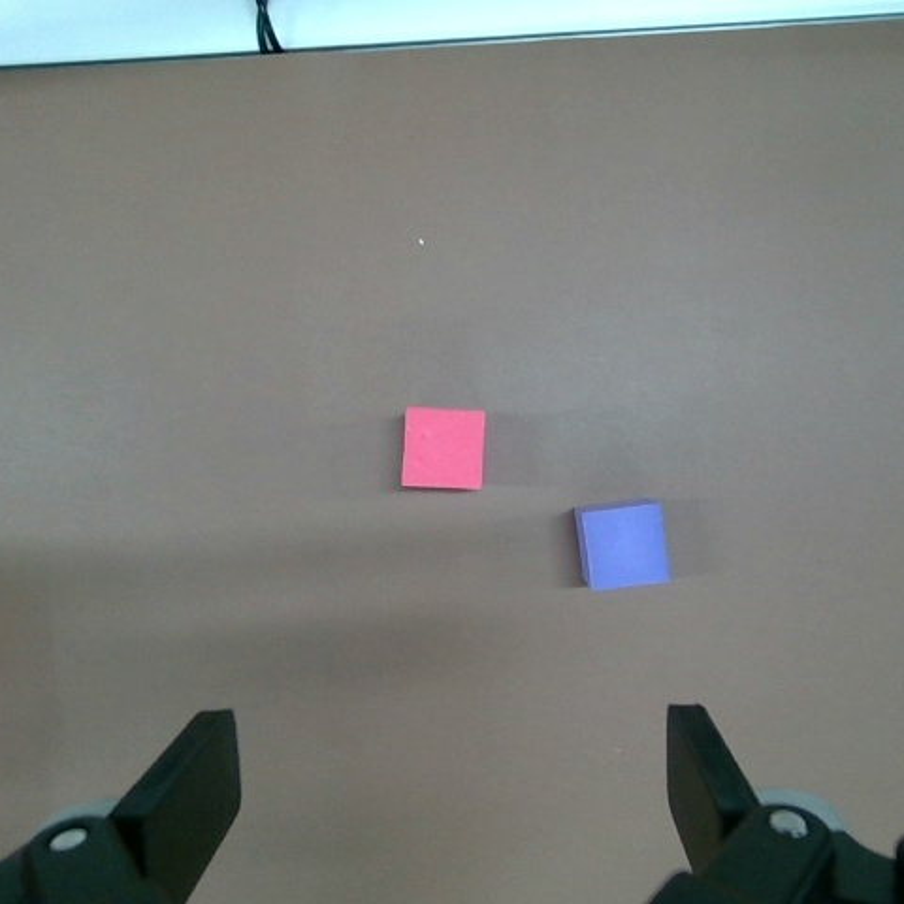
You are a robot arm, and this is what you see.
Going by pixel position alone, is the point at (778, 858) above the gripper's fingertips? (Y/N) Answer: N
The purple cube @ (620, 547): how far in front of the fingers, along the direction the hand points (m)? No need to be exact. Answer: 0.38 m
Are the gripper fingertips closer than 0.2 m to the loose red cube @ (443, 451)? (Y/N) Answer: N
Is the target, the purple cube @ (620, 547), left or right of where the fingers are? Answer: right
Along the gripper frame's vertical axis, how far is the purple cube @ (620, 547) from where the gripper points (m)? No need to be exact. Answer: 0.05 m down
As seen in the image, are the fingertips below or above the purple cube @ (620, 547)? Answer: below
